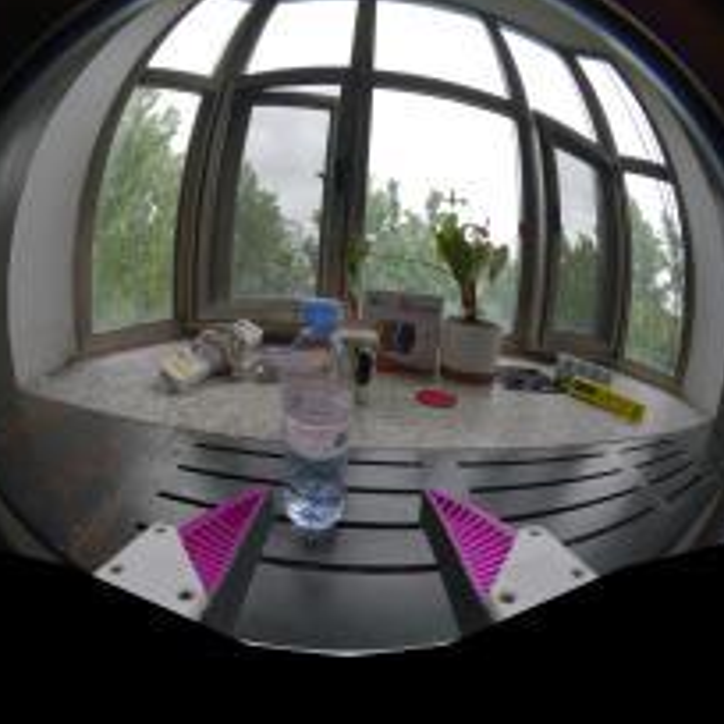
which one closer to camera, the surface at (179, 157) or the surface at (402, 619)?

the surface at (402, 619)

Estimate depth: the surface at (417, 441). [cm]

46.1 cm

In terms of distance to the camera, which is greater: the surface at (253, 125) or the surface at (179, 495)?

the surface at (253, 125)

How far back from the surface at (275, 633) is the surface at (580, 236) along the optical axis, in cm?

88.0 cm

